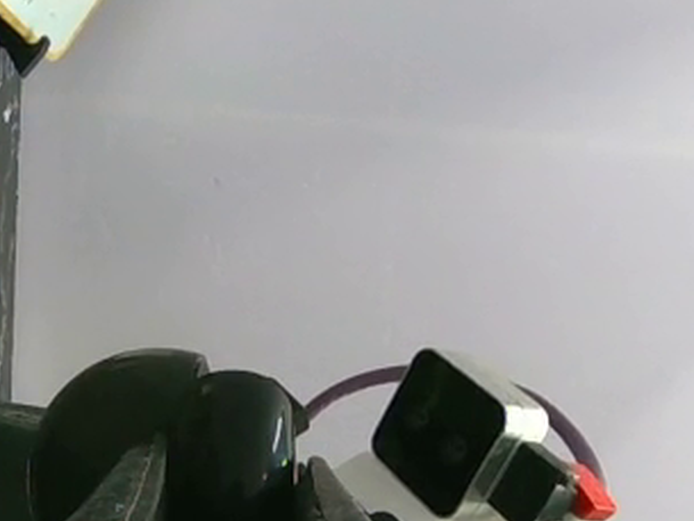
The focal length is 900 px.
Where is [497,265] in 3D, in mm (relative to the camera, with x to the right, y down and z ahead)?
(120, 5, 749)

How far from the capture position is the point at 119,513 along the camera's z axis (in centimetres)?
10.3

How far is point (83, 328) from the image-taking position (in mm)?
710

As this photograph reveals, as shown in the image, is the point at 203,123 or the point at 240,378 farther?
the point at 203,123

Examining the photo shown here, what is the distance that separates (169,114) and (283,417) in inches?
24.23

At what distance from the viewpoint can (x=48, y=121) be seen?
709 mm

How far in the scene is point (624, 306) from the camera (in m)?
0.758

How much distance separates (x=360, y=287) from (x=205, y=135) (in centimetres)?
17.6

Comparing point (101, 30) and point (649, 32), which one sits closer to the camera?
point (101, 30)

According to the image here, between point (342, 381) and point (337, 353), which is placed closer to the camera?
point (342, 381)

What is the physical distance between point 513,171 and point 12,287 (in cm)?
41.0

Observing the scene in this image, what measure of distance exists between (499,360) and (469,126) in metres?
0.191

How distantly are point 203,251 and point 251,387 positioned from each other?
59.5 centimetres

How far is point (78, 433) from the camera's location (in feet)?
0.509

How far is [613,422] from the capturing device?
75.5 cm

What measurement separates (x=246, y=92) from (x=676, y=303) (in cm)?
39.0

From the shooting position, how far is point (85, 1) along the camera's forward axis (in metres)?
0.641

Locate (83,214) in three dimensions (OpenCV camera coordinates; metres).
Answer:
(-0.214, -0.037, 0.712)

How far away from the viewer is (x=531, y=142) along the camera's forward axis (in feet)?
2.477

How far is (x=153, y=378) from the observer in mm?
155

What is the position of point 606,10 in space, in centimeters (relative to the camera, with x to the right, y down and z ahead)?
(20.4, -19.7, 76.4)

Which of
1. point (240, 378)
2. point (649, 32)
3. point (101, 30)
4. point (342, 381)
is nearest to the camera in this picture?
point (240, 378)

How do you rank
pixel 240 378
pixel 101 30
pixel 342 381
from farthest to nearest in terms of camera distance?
pixel 101 30 > pixel 342 381 > pixel 240 378
